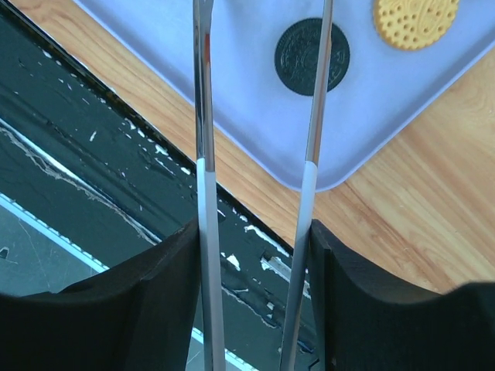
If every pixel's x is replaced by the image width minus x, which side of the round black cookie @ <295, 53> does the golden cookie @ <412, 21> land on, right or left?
left
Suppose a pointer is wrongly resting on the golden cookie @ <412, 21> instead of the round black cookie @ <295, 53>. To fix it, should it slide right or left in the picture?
left
